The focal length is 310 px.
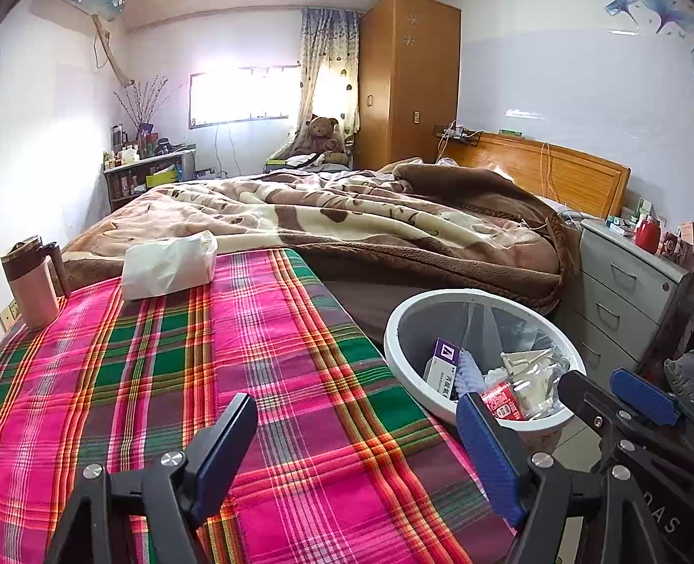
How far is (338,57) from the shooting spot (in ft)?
7.011

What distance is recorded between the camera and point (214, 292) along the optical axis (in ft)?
1.275

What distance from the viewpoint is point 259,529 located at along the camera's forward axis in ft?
0.440

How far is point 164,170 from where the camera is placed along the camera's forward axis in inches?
76.04

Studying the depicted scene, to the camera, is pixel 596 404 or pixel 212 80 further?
pixel 212 80

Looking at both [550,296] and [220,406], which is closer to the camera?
[220,406]

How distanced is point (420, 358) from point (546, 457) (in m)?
0.319

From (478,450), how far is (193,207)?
1.151 meters

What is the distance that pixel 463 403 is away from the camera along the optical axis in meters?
0.102

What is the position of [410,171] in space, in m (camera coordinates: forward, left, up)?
(1.245, -0.270, 0.482)

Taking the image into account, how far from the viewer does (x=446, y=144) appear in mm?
1839

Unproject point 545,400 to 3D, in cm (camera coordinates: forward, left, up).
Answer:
(25.2, -20.7, -11.8)

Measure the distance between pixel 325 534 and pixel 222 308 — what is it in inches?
11.17

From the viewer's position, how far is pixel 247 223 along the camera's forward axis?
2.731 feet

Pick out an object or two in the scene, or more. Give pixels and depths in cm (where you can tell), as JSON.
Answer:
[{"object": "soft tissue pack", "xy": [169, 266], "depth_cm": 36.5}, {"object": "plaid-covered table", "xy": [162, 371], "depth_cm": 25.4}, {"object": "pink lidded mug", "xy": [33, 281]}]

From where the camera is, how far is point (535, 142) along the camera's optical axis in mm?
1249

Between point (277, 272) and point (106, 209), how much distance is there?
226.1 cm

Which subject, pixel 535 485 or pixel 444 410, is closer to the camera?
pixel 535 485
